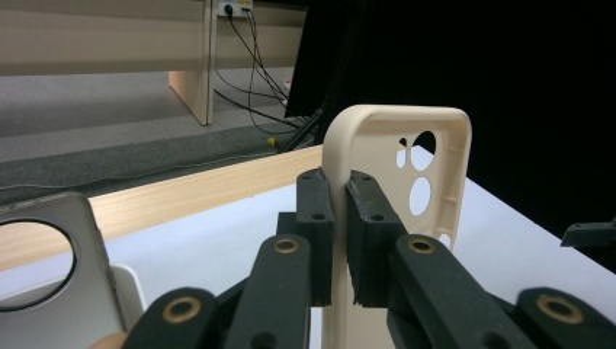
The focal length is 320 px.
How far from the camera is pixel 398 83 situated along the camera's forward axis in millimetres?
1277

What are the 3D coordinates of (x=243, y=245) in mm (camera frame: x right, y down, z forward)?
(-75, 81, 366)

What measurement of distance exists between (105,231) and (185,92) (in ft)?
5.54

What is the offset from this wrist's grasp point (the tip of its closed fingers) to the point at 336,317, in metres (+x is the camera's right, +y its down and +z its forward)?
(0.000, 0.041, -0.007)

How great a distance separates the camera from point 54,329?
189 mm

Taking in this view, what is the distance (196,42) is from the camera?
1.51 metres

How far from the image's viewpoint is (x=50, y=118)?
156.4 centimetres

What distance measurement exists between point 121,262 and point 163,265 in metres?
0.04

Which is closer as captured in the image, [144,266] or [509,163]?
[144,266]

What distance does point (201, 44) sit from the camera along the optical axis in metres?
1.52

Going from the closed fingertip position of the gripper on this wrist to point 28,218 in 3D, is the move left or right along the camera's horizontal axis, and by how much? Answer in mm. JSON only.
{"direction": "left", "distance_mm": 169}

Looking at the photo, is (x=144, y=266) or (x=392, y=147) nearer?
(x=392, y=147)

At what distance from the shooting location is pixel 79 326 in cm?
19.7

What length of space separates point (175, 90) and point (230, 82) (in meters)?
0.41

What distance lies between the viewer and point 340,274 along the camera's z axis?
10.3cm

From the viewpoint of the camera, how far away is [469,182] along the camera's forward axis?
583 millimetres

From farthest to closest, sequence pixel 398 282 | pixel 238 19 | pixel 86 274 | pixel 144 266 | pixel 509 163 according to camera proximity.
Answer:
pixel 238 19
pixel 509 163
pixel 144 266
pixel 86 274
pixel 398 282

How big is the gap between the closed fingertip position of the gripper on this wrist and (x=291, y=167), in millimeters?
432

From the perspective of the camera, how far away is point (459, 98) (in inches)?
42.76

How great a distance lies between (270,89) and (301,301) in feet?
7.63

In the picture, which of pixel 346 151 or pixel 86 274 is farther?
pixel 86 274

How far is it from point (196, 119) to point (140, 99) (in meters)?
0.39

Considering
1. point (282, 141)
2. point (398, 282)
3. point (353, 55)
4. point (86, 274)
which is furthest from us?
point (282, 141)

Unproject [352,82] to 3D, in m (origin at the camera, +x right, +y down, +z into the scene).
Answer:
(0.207, -0.430, 1.463)

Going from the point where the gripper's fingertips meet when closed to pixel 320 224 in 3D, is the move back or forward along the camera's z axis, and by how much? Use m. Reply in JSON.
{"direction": "back", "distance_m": 0.035}

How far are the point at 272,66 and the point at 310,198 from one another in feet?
5.95

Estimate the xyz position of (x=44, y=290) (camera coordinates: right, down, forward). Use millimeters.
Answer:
(-160, 70, 190)
